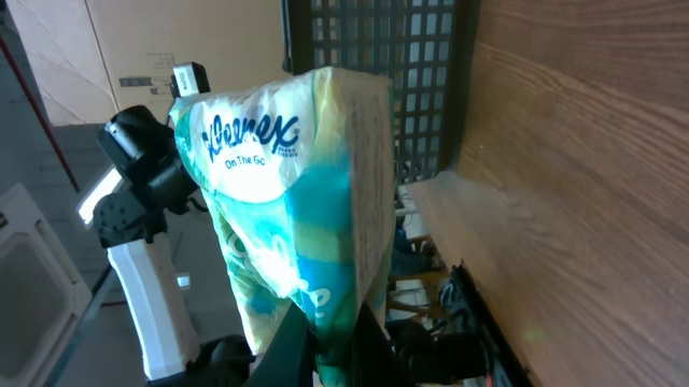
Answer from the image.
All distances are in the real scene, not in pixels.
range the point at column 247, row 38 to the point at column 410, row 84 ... 0.46 meters
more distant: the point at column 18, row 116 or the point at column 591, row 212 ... The point at column 18, row 116
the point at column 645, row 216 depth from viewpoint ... 0.28 meters
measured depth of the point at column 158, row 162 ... 0.43 meters
